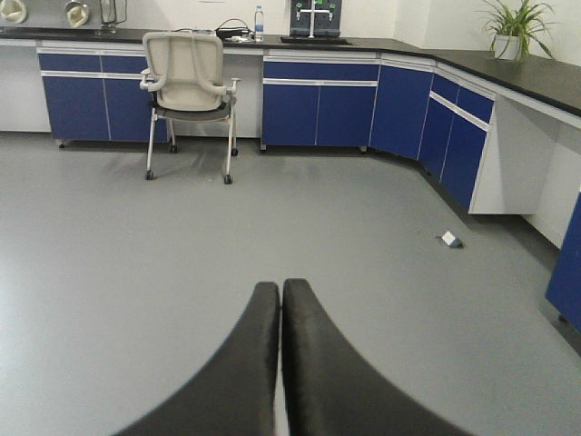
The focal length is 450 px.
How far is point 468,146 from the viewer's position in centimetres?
228.4

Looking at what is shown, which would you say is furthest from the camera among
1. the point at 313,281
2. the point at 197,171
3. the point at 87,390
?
the point at 197,171

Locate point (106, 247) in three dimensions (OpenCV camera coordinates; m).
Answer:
(-0.761, 0.214, 1.971)

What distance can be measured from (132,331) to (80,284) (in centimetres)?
36.6

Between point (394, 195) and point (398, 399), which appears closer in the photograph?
point (398, 399)

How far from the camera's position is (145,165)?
2.89 meters

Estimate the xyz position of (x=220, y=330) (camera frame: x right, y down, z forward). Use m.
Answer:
(-0.203, 0.442, 1.509)

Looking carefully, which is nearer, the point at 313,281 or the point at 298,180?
the point at 313,281

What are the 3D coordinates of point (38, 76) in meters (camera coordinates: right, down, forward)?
(-1.654, -0.836, 3.086)

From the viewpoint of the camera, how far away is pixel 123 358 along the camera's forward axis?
138.8cm

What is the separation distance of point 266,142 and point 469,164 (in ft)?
4.59

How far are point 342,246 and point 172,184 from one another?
3.727 ft

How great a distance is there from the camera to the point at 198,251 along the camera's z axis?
196.0 centimetres

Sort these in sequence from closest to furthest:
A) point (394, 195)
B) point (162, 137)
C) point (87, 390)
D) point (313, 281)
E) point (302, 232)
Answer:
point (87, 390) → point (313, 281) → point (302, 232) → point (394, 195) → point (162, 137)

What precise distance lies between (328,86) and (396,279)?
5.342 ft

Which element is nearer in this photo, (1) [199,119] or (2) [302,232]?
(2) [302,232]

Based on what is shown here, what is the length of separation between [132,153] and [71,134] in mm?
419

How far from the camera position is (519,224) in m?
2.31

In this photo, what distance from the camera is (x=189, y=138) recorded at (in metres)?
3.48

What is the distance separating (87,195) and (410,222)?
1.73 m

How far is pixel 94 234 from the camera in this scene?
2.07 m

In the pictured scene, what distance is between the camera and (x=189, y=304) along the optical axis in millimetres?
1625

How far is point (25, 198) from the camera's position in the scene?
7.841 feet
